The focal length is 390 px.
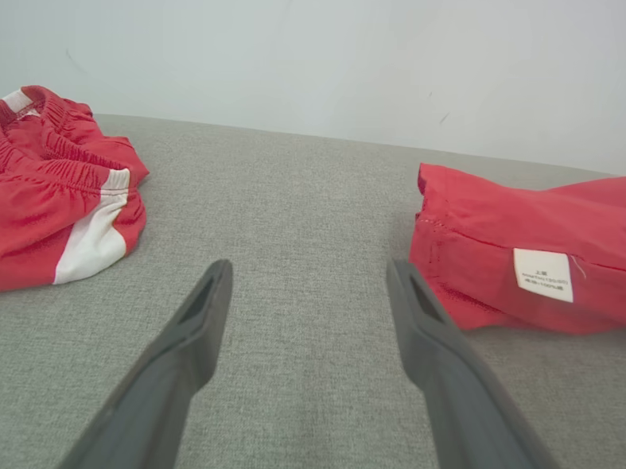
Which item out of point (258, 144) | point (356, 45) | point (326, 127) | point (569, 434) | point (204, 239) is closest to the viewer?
point (569, 434)

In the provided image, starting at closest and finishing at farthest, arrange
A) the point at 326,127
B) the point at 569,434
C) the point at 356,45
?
the point at 569,434 < the point at 356,45 < the point at 326,127

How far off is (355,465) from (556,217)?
181mm

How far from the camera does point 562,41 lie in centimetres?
57.7

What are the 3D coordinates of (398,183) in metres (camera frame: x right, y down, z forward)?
(0.078, -0.046, 0.355)

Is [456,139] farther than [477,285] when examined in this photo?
Yes

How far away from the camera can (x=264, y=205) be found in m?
0.293

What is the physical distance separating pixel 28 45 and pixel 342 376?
673mm

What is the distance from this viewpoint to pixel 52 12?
0.541m

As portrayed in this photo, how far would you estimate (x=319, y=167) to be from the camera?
36.3 centimetres

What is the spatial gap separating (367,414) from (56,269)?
18.2 centimetres

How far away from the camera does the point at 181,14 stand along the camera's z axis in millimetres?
550

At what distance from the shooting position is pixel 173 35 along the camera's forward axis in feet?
1.845

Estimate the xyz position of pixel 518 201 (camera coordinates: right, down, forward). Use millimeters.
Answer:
(126, -20, 236)

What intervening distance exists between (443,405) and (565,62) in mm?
698

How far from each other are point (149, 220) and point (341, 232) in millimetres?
134

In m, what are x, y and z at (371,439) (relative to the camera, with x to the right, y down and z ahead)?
(0.027, 0.094, 0.168)

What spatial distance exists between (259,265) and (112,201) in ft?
0.333

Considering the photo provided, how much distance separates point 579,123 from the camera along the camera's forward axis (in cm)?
64.0

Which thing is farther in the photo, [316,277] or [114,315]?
[316,277]

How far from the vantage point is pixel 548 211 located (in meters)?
0.234

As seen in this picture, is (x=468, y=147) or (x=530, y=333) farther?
(x=468, y=147)

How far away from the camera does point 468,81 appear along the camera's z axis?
1.982 feet
